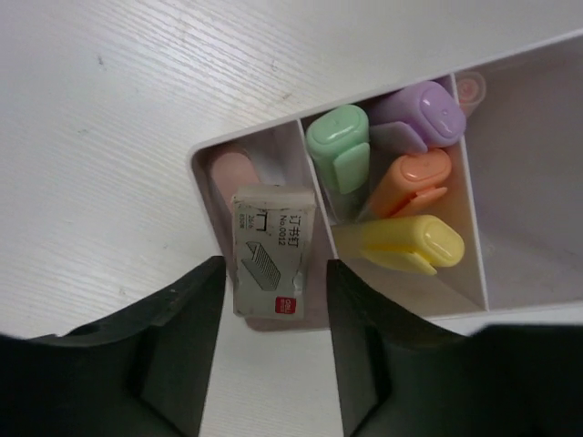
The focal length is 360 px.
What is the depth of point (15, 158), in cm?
20.2
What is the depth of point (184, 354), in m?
0.092
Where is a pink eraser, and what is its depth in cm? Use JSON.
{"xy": [233, 172], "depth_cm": 17.6}
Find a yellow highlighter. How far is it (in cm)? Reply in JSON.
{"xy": [415, 245], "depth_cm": 13.0}
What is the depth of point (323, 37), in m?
0.214
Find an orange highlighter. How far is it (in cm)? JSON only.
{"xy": [407, 188], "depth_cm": 13.0}
